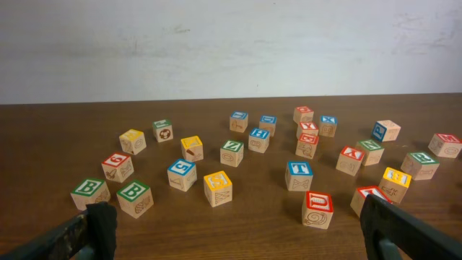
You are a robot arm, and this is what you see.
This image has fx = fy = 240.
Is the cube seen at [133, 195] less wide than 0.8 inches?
No
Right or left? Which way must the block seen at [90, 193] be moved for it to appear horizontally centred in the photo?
Right
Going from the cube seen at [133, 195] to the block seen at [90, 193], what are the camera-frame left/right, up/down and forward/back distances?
2 inches left, 0 inches up, 0 inches forward
